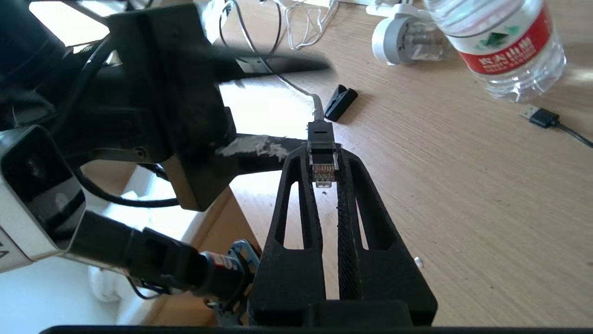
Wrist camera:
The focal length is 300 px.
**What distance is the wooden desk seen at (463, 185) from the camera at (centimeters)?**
29.9 cm

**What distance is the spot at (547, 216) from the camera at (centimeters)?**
24.4 cm

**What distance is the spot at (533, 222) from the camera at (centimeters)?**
25.0 cm

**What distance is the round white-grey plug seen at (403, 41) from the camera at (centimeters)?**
37.1 cm

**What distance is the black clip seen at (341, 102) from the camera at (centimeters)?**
44.5 cm

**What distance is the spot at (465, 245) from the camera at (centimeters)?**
28.2 cm

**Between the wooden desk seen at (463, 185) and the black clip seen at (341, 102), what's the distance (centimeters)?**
21.2 cm

